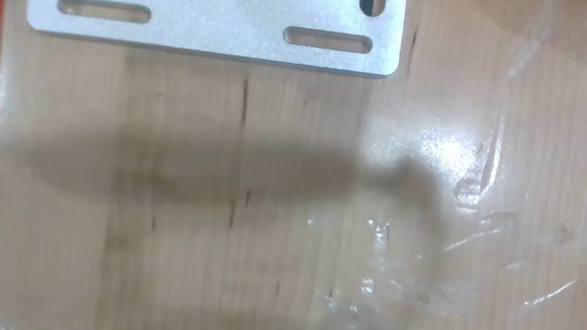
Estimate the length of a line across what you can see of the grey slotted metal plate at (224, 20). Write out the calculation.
Physical span ≈ 12.5 cm
Edges: (39, 29), (402, 29)
Span in the image = 402 - 39 = 363 px
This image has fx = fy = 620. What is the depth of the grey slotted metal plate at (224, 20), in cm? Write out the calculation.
Depth = focal length · physical span / span in the image = 620 · 12.5 / 363 = 21.3 cm
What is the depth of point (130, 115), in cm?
22.3
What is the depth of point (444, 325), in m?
0.242
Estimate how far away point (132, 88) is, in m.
0.222
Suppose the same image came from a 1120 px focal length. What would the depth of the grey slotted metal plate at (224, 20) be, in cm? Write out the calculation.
Depth = focal length · physical span / span in the image = 1120 · 12.5 / 363 = 38.6 cm
